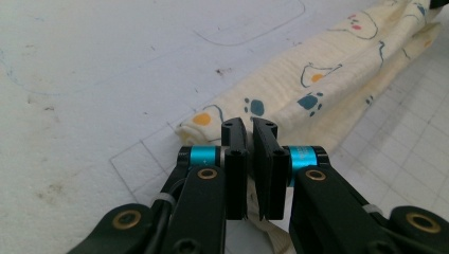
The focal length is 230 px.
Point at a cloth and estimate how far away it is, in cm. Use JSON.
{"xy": [312, 91], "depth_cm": 13.4}
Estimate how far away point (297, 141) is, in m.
0.128
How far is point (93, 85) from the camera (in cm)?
15.6
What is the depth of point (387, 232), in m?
0.052
